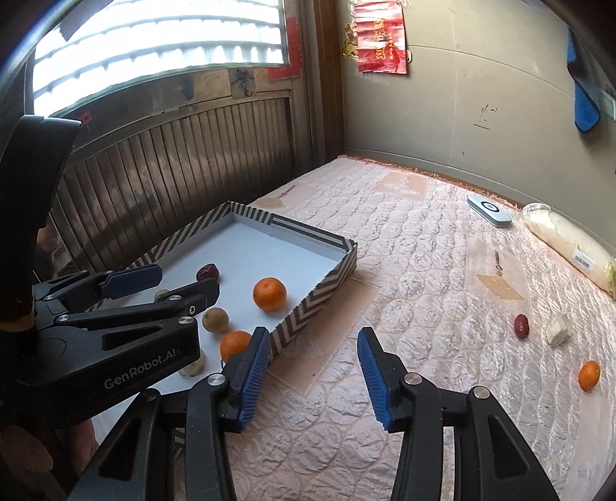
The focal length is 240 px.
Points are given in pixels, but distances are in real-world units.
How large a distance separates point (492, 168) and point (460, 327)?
0.631 metres

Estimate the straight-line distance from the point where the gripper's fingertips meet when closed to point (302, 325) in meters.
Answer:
0.074

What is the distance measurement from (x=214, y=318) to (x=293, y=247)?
0.139 m

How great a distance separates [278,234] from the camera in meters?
0.312

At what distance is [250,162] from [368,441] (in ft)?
1.904

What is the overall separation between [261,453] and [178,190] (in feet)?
1.467

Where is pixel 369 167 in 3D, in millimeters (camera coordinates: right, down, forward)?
(149, -262, 528)

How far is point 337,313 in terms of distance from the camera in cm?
22.1

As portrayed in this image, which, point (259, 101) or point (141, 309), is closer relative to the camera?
point (141, 309)

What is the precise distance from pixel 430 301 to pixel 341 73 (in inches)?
30.61

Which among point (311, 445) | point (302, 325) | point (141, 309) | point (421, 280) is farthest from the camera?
point (421, 280)

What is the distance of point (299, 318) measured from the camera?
19.4cm

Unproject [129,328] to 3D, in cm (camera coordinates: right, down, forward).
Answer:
(-7.0, 2.1, 7.1)

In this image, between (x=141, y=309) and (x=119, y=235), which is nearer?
(x=141, y=309)

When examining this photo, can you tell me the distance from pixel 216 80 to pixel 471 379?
23.85 inches

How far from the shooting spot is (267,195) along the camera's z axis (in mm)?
437

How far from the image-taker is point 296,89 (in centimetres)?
52.3

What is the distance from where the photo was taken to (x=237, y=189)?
1.711 ft

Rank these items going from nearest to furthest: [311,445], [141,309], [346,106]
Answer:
[141,309]
[311,445]
[346,106]

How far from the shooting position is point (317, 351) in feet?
0.633

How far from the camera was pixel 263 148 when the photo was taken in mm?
538

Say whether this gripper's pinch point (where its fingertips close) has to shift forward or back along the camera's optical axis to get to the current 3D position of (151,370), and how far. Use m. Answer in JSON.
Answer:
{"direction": "back", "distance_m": 0.062}

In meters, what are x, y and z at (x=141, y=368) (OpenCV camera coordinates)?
(-0.059, 0.033, 0.063)

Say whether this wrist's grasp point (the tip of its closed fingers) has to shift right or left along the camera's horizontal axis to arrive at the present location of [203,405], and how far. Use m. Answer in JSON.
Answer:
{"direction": "left", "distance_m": 0.034}

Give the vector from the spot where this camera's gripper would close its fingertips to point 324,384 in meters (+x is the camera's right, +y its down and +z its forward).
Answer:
(0.011, 0.049, 0.041)

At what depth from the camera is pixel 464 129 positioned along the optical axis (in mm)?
493

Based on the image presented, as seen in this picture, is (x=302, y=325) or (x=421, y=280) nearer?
(x=302, y=325)
